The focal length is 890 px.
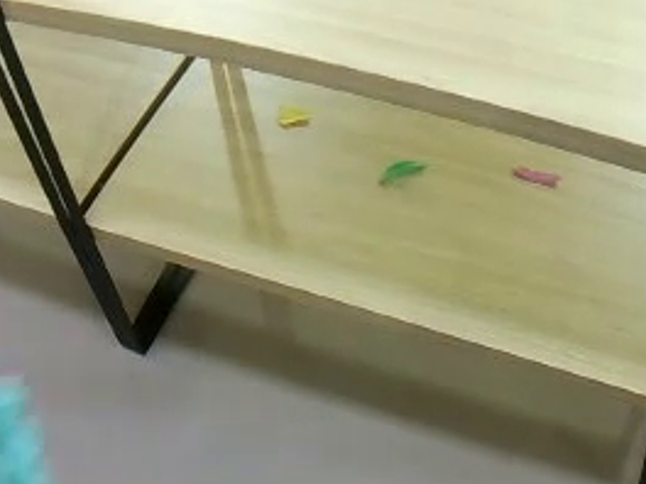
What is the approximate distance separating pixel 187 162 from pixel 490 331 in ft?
0.754

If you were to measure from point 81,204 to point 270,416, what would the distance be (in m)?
0.210

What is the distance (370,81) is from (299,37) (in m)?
0.038

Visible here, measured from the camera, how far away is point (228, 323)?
27.30 inches

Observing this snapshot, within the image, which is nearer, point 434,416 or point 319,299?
point 319,299

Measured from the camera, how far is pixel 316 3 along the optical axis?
15.22 inches

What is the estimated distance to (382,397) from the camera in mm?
646

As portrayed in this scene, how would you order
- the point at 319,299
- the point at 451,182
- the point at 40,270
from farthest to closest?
the point at 40,270, the point at 451,182, the point at 319,299

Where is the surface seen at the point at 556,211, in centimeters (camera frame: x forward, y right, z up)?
(53.5, 14.4, 2.0)

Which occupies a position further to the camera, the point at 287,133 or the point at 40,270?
the point at 40,270

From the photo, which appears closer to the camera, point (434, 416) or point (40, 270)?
point (434, 416)

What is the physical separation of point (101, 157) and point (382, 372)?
0.854 ft

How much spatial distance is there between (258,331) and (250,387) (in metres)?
0.049

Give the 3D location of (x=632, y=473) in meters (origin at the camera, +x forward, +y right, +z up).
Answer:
(0.597, 0.223, -0.166)

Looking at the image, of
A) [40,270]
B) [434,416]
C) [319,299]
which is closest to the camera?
[319,299]

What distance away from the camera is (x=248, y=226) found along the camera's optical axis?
1.773 ft

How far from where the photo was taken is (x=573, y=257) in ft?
1.686

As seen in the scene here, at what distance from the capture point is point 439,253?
1.709ft

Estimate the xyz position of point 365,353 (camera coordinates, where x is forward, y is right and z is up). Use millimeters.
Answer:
(670, 32, -85)

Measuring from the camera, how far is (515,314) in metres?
0.491

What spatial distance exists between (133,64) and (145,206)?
143 mm

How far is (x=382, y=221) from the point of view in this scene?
0.538 m

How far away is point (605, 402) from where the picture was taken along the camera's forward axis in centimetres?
63.3
